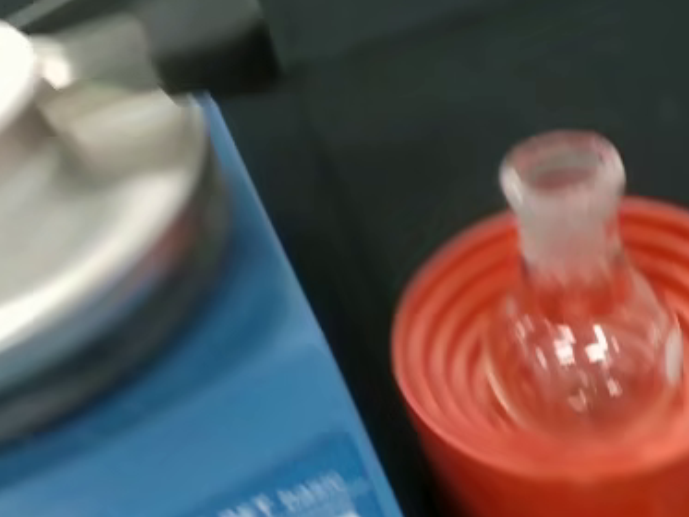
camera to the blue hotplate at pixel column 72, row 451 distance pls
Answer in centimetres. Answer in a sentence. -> In camera coordinates, the blue hotplate at pixel column 72, row 451 has a depth of 26.2 cm.
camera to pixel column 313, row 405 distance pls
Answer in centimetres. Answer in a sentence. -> The z-distance from the camera to pixel column 313, row 405 is 25.8 cm.
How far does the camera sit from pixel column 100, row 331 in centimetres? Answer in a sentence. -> Along the camera's viewing axis, pixel column 100, row 331 is 26.6 cm out.
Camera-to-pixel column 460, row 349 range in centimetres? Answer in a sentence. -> Pixel column 460, row 349 appears at a camera distance of 28.7 cm.
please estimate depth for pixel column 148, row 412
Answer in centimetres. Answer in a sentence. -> Measured from the camera, pixel column 148, row 412 is 26.6 cm away.
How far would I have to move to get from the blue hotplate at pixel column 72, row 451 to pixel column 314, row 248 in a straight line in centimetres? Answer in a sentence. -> From the blue hotplate at pixel column 72, row 451 to pixel column 314, row 248 it is 14.8 cm.
